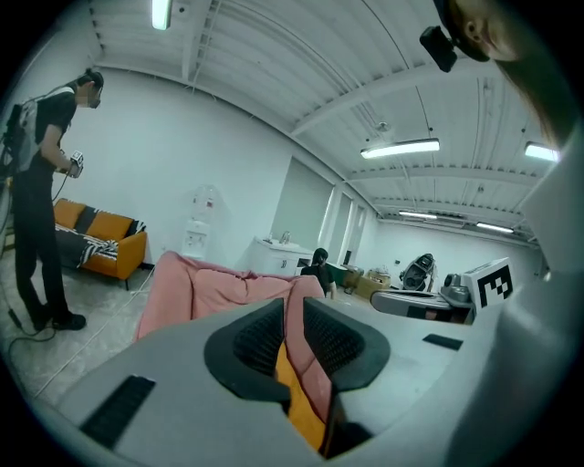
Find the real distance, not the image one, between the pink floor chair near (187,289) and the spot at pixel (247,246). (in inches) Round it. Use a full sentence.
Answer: The actual distance between the pink floor chair near (187,289) and the spot at pixel (247,246) is close to 83 inches.
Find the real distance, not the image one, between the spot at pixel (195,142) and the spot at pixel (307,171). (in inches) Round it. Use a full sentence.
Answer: The actual distance between the spot at pixel (195,142) and the spot at pixel (307,171) is close to 91 inches.
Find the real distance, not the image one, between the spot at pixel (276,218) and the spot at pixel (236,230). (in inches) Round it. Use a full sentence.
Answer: The actual distance between the spot at pixel (276,218) and the spot at pixel (236,230) is close to 34 inches.
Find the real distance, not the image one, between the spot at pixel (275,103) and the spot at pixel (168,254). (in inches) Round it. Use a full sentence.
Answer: The actual distance between the spot at pixel (275,103) and the spot at pixel (168,254) is close to 105 inches.
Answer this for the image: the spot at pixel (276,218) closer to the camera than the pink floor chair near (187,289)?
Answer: no
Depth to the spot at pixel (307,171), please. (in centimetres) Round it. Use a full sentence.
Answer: The distance between the lens and the spot at pixel (307,171) is 307 centimetres.
